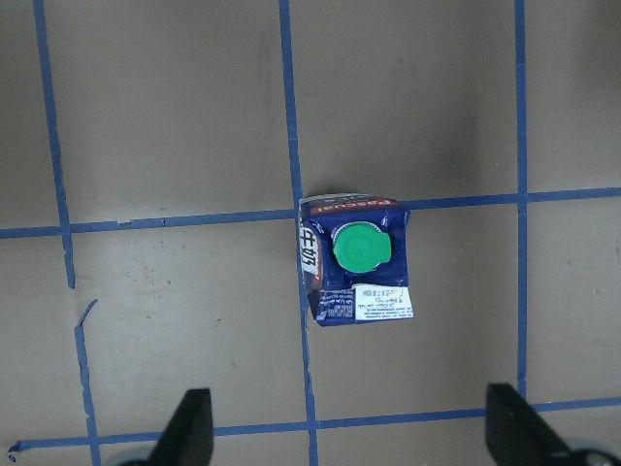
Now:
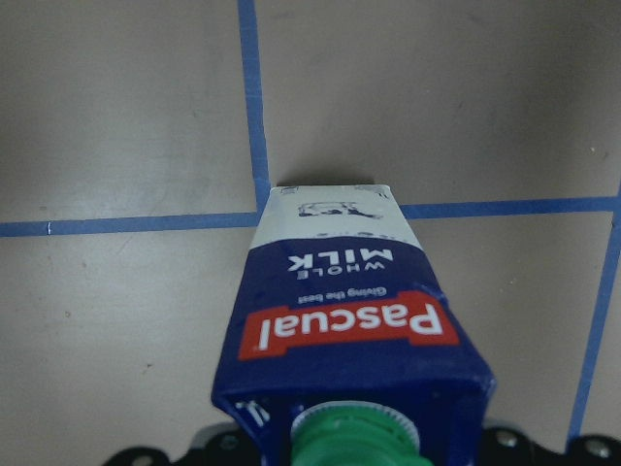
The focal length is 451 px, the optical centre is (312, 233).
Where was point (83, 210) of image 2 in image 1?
[187, 210]
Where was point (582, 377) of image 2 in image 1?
[519, 324]
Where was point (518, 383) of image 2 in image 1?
[475, 330]
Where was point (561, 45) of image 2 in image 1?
[467, 105]
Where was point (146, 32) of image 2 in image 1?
[233, 105]
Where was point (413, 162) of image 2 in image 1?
[389, 175]
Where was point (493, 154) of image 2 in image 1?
[436, 169]
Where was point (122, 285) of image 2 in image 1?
[207, 260]
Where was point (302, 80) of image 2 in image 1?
[320, 129]
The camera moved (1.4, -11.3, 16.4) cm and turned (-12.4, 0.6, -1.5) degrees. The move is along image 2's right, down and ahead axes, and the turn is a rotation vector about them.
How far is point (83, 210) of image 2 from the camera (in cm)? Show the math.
Match in image 1: (187, 210)
Lens distortion: small
Corrected for the turn = (187, 210) rotated by (12.4, -0.6, 1.5) degrees = (179, 106)
Disparity in y = 106 - 210 = -104 px
Pixels from centre = 106 - 233 = -127 px
Depth = (focal length * move down - pixels from centre * move ahead) / disparity = (451 * (-11.3) - (-127) * 16.4) / (-104) = (-5096.3 - (-2082.8)) / (-104) = -3013.5 / (-104) = 29.0 cm
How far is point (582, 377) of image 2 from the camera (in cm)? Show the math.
Match in image 1: (519, 324)
Lens distortion: small
Corrected for the turn = (519, 324) rotated by (12.4, -0.6, 1.5) degrees = (508, 230)
Disparity in y = 230 - 377 = -147 px
Pixels from centre = 230 - 233 = -3 px
Depth = (focal length * move down - pixels from centre * move ahead) / disparity = (451 * (-11.3) - (-3) * 16.4) / (-147) = (-5096.3 - (-49.2)) / (-147) = -5047.1 / (-147) = 34.3 cm
